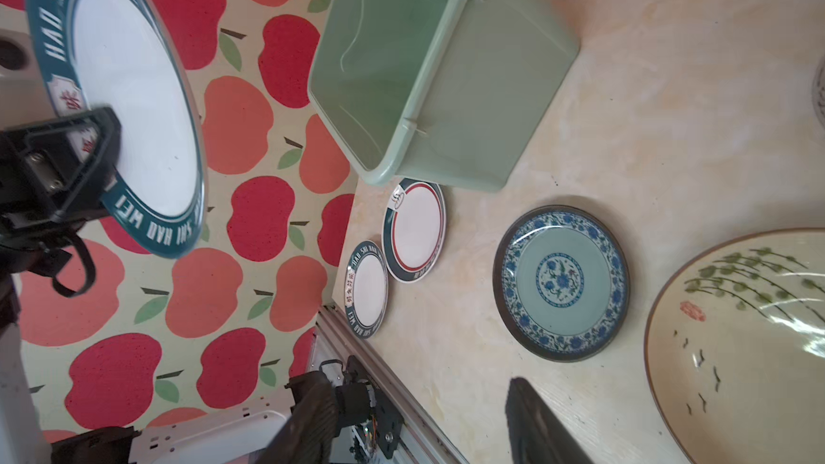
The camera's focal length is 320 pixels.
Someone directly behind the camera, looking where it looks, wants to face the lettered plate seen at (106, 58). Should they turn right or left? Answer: left
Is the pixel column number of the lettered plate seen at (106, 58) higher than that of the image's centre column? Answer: no
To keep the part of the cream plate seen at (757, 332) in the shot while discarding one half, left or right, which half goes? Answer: left
